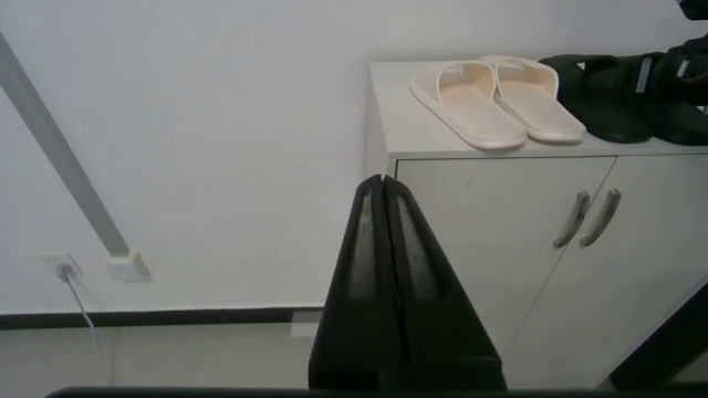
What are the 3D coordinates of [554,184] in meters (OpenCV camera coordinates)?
(0.200, -0.019, 0.354)

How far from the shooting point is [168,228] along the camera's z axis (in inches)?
26.66

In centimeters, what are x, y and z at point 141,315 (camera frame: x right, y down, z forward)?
(-49.8, 26.5, 84.1)

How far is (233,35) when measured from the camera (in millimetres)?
474

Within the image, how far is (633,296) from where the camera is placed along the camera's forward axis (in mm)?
496

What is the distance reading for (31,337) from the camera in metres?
0.840

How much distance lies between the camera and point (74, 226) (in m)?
0.661

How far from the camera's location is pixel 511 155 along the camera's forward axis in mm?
327

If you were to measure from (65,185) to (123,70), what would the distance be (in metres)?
0.236

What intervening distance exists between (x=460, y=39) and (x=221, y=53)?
0.330 meters

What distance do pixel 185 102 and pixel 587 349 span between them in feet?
2.470

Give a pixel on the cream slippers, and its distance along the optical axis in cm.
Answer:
[499, 100], 37.5 cm

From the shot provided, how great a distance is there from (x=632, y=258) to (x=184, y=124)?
0.639m

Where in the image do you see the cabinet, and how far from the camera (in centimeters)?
(486, 221), 37.9 centimeters

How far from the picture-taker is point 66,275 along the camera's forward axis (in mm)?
743

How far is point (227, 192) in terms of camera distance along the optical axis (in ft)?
2.073

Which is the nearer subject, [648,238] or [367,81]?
[648,238]

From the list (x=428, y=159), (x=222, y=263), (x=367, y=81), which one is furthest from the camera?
(x=222, y=263)

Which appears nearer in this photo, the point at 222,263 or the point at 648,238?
the point at 648,238
